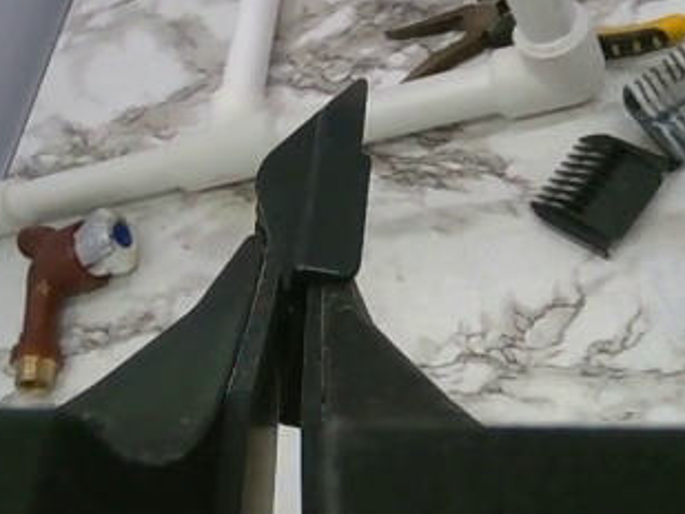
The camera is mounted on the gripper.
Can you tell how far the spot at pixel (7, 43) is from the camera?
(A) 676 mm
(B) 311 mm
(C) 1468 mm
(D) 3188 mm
(A)
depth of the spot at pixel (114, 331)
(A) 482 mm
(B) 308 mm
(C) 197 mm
(A)
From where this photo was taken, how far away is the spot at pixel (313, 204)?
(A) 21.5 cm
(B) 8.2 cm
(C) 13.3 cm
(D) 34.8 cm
(C)
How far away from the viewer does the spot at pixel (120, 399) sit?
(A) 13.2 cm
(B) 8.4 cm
(B)
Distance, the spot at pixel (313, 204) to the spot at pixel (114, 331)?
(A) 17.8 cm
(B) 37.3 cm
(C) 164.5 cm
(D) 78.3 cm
(B)
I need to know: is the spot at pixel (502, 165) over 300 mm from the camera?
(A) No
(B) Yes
(B)
